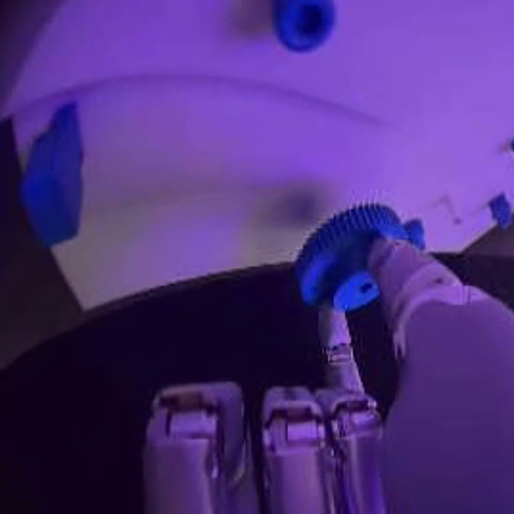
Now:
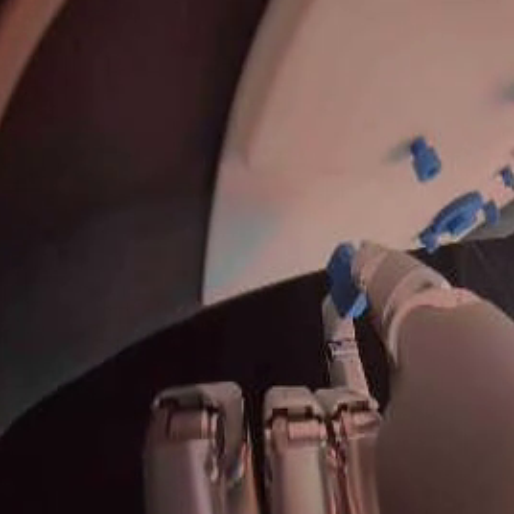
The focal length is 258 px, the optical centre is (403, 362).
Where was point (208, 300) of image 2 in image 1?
[89, 303]
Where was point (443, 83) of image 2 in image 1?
out of view
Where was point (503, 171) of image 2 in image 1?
out of view
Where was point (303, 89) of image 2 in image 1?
out of view
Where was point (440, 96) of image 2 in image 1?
out of view
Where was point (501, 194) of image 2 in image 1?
out of view
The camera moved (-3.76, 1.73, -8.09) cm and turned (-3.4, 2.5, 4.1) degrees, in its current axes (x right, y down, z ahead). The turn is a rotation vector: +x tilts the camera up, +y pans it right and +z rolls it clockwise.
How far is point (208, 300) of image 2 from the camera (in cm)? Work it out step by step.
Match in image 1: (89, 303)
Lens distortion: too large to triangulate
Estimated depth ≈ 14.5 cm
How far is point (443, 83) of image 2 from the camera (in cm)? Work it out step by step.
Match in image 1: out of view, so can't triangulate
Estimated depth ≈ 7.8 cm
